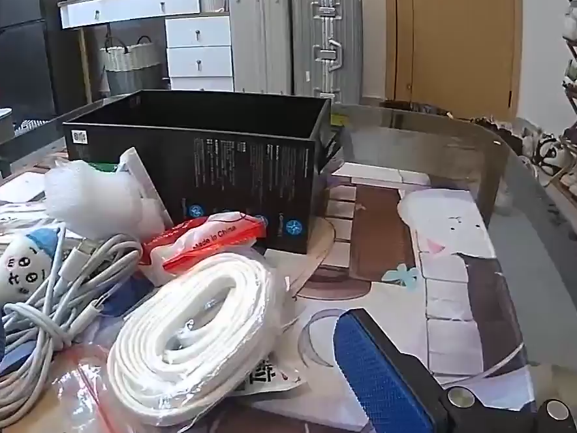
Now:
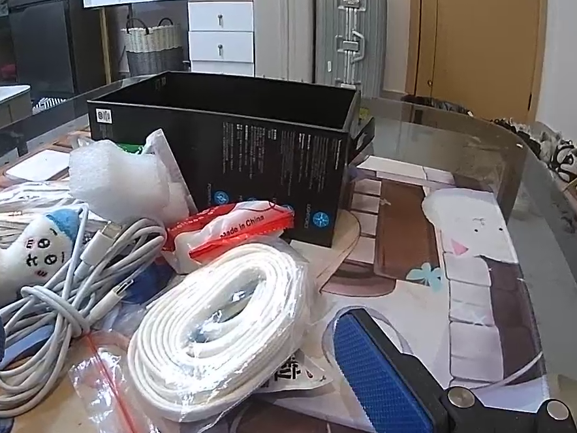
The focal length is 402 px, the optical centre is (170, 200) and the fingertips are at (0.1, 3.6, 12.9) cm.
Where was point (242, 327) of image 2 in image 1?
[214, 333]
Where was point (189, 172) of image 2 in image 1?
[163, 187]
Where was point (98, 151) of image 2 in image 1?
[71, 172]
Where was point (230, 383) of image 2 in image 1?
[204, 386]
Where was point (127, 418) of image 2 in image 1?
[109, 425]
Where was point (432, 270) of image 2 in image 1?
[408, 270]
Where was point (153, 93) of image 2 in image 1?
[128, 112]
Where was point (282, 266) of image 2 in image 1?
[251, 274]
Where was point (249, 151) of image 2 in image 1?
[220, 165]
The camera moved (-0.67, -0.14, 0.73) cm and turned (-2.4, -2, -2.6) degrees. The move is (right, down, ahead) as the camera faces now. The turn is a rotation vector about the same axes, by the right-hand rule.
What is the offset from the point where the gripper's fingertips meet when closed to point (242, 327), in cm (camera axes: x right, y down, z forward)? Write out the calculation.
Match in image 1: (214, 333)
Lens distortion: too large to triangulate
Estimated depth ≈ 13.7 cm
Right of the camera ≈ 2.6 cm
Down from the camera ≈ 4.5 cm
Offset = (right, down, depth) - fingertips = (2.6, 4.5, 13.7) - (0.1, 3.6, 12.9) = (2.5, 0.9, 0.8) cm
Would closing now pinch that exact spot? maybe
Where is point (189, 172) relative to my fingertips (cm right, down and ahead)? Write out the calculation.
Match in image 1: (163, 187)
Lens distortion: small
Corrected for the turn = (163, 187) rotated by (2.4, 2, 2.6) degrees = (178, 170)
Shift in x = 178 - 189 = -11 px
Pixels from centre = 178 - 170 = 8 px
Depth = (focal length * move right - pixels from centre * move ahead) / shift = (402 * (-0.67) - 8 * 0.73) / (-11) = (-269.34 - 5.84) / (-11) = -275.18 / (-11) = 25.0 cm
Right of the camera = (x - centre x) * depth / focal length = (189 - 170) * 25.0 / 402 = 1.2 cm
Down from the camera = (y - centre y) * depth / focal length = (172 - 200) * 25.0 / 402 = -1.7 cm
Offset = (right, down, depth) - fingertips = (1.2, -1.7, 25.0) - (0.1, 3.6, 12.9) = (1.1, -5.3, 12.1) cm
Would closing now pinch that exact spot? no
